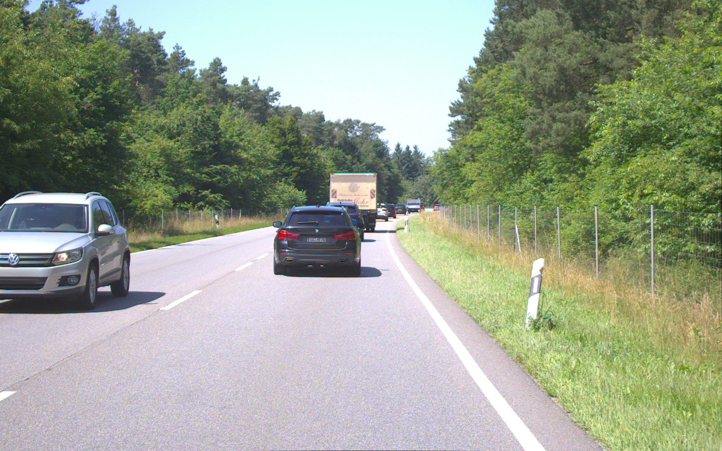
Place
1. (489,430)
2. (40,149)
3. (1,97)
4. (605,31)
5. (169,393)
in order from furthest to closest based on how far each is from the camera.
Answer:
1. (605,31)
2. (40,149)
3. (1,97)
4. (169,393)
5. (489,430)

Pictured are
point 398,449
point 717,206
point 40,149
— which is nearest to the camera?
point 398,449

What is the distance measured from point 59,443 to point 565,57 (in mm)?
49074

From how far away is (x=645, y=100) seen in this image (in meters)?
29.9

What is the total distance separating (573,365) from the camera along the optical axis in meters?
11.1

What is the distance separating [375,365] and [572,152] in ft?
160

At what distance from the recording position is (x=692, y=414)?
8.86 metres

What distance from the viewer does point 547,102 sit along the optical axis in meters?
58.4

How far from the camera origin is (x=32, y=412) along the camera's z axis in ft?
30.6

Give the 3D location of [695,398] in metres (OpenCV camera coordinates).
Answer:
(2.37, 1.25, 9.07)

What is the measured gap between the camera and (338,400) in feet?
32.7

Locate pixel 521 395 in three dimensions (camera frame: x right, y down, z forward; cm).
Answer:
(130, 139, 1030)

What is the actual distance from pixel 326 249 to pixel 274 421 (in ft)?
55.4

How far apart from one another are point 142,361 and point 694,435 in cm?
614

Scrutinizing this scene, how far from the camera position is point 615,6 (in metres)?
55.6

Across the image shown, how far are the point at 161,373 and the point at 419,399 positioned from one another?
258 centimetres

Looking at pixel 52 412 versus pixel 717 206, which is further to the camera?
pixel 717 206

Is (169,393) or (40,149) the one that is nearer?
(169,393)

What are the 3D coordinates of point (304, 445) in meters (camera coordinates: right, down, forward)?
(-0.34, 1.42, 8.16)

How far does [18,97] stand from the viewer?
40811 mm

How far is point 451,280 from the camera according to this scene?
2444cm

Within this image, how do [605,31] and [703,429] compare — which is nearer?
[703,429]

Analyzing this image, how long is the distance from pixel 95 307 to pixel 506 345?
6889 mm
